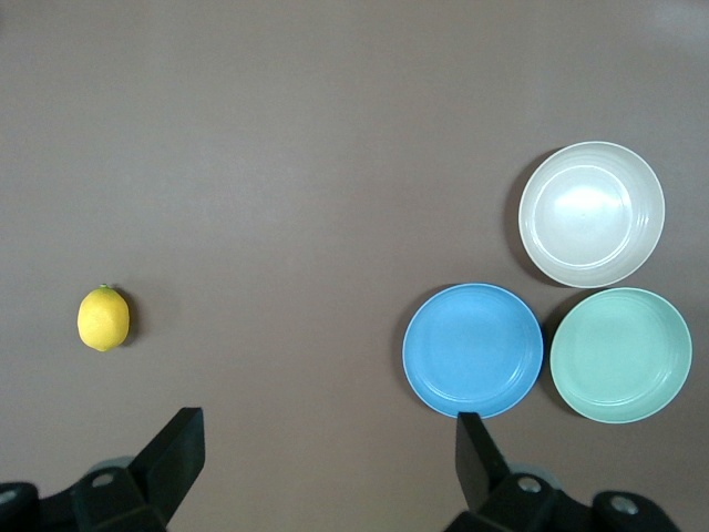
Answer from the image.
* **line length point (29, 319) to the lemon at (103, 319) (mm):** 158
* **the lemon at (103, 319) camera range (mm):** 575
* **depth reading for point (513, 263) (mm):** 609
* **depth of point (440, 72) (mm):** 581
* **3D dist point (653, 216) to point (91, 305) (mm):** 771
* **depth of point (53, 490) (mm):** 664
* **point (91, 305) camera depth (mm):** 577
